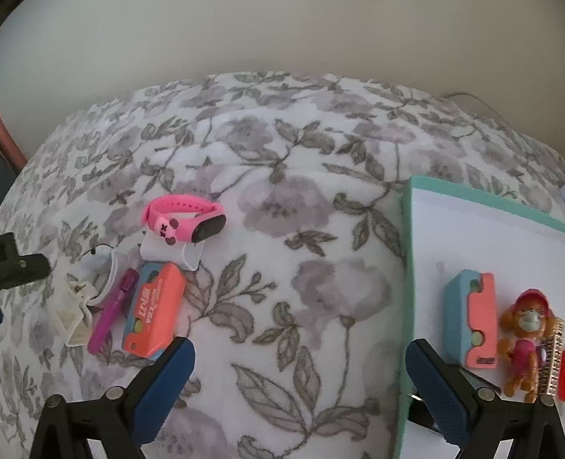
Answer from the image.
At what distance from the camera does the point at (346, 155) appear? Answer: 236 mm.
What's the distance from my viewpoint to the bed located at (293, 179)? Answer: 209 mm.
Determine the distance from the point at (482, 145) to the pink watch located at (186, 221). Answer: 345 mm.
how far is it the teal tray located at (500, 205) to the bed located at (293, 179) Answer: 189 mm.
